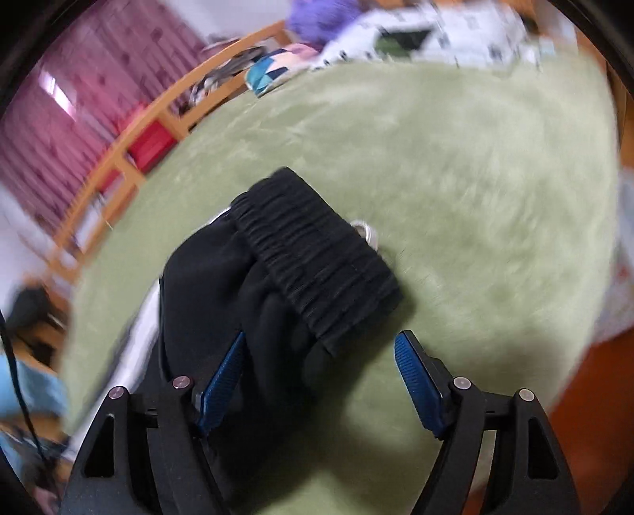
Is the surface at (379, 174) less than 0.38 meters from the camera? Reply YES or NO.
YES
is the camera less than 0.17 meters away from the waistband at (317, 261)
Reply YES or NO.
YES
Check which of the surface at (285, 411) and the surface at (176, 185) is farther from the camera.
surface at (176, 185)
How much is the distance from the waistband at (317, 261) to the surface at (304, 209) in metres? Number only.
0.036
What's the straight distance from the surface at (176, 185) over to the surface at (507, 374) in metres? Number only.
0.703
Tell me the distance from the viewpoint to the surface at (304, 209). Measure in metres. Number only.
0.140
